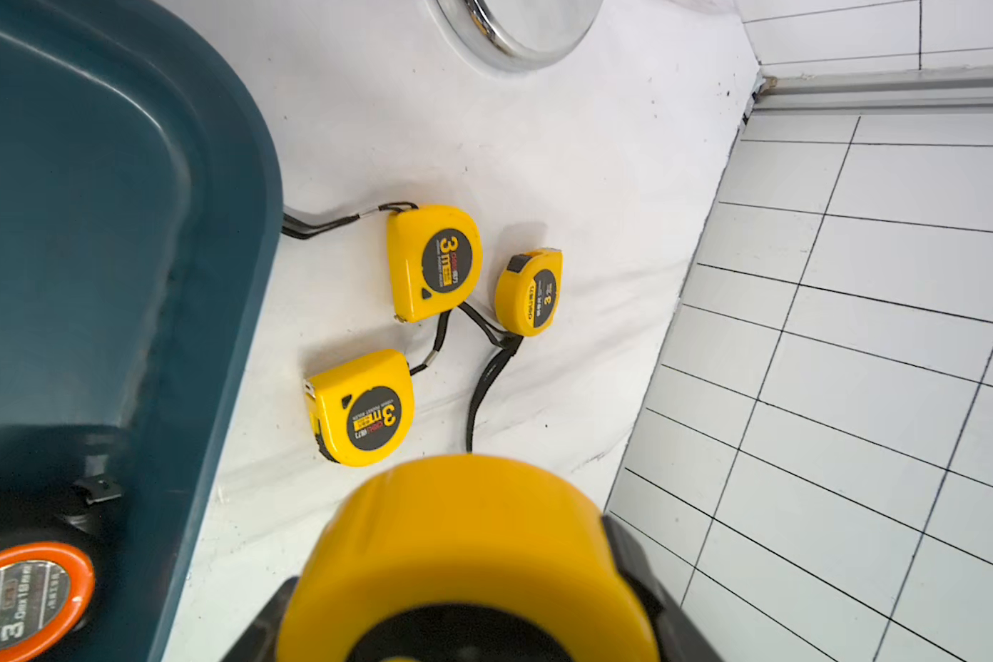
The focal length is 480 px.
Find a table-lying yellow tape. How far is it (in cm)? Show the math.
Pixel: (436, 264)
Opposite edges: (428, 206), (442, 312)
Span in the image = √((442 - 428)² + (312 - 206)²) = 107 px
True span ≈ 5.7 cm
Distance from the camera = focal length · true span / span in the image = 480 · 5.7 / 107 = 25.6 cm
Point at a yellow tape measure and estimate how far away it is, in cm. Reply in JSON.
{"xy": [468, 604], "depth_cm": 6.0}
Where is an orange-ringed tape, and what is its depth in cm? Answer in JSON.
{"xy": [3, 604], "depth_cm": 16.0}
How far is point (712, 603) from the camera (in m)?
0.551
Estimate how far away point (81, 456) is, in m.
0.198
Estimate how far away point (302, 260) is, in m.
0.243
